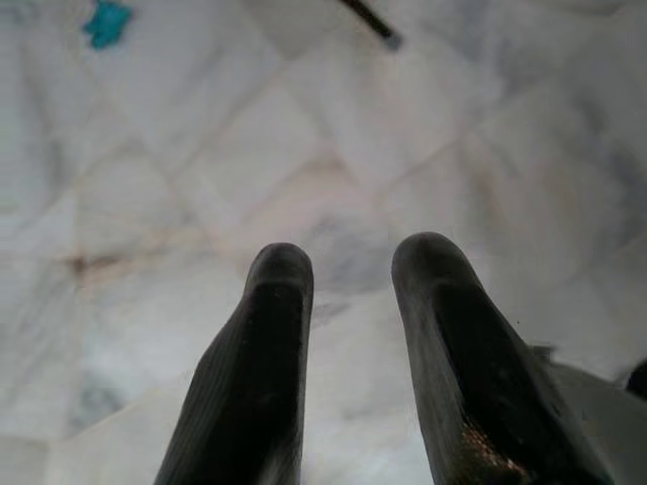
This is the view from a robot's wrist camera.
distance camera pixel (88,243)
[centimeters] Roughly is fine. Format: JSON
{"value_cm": 79}
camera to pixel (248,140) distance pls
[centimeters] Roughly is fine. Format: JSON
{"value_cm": 75}
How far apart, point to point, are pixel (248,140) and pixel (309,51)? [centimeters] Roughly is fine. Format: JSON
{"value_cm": 20}
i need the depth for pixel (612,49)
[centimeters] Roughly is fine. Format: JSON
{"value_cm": 76}
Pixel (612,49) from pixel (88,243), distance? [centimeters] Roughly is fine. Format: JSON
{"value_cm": 103}
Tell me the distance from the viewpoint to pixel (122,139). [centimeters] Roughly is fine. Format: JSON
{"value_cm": 79}
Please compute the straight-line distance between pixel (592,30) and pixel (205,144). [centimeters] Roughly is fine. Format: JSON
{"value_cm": 74}
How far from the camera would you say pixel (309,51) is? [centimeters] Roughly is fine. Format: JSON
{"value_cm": 76}
